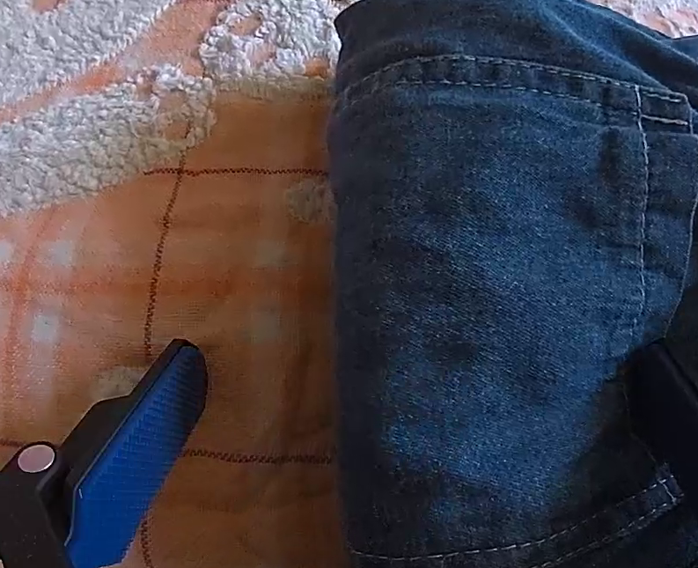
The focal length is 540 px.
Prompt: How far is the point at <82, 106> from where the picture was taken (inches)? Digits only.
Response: 6

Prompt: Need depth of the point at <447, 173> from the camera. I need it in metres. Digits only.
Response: 0.09

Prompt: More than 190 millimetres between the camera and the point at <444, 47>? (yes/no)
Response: no

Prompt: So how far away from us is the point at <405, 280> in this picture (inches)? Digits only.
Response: 4

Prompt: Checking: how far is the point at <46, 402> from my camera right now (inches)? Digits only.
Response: 5

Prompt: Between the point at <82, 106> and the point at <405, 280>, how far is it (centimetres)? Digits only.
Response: 13

